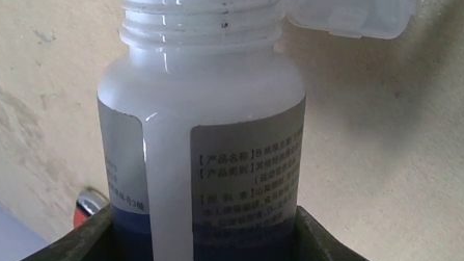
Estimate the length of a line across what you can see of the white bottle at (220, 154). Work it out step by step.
Physical size ~ 4.5 cm
Edges: (105, 154), (299, 154)
Apparent size = 299 - 105 = 194 px
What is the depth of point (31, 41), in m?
0.239
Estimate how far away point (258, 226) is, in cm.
10.4
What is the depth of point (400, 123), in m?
0.143
